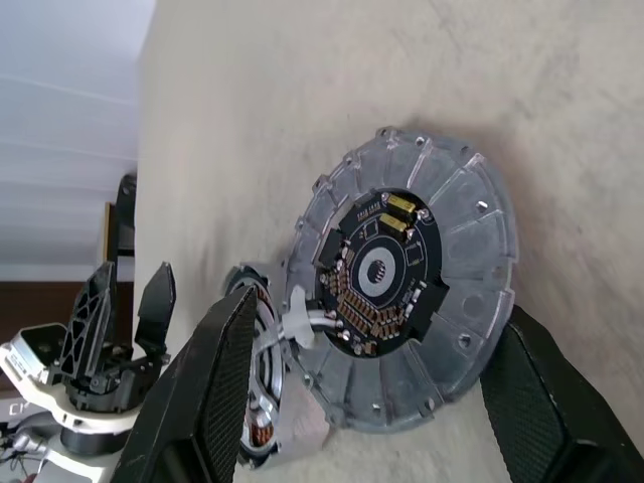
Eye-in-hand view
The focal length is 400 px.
> i need the depth for pixel (571,281)
Measure in inches. A rough figure will do. Leave out the unit.
3
> Which is closer: pixel (291,338), pixel (493,67)?
pixel (493,67)
> Straight-line distance, pixel (235,423) to pixel (571,281)? Measure in inches. A rough figure will do. Leave out the unit.
3
> What's the camera's distance to pixel (452,117)? Measure in inches. A rough figure will do. Leave out the unit.
5
> I'm trying to figure out if pixel (235,423) or pixel (316,245) is closer to the camera. Which?
pixel (235,423)
> How far is pixel (493,67) away from pixel (620,266)? Measure in inches. A rough figure will do. Leave out the unit.
2
> Camera distance of pixel (620,266)? Measure in inches. A rough figure will do. Leave out the unit.
3
> what's the real distance pixel (316,245) to pixel (452,117)
Measure in inches. A rough figure will do. Leave out the unit.
2
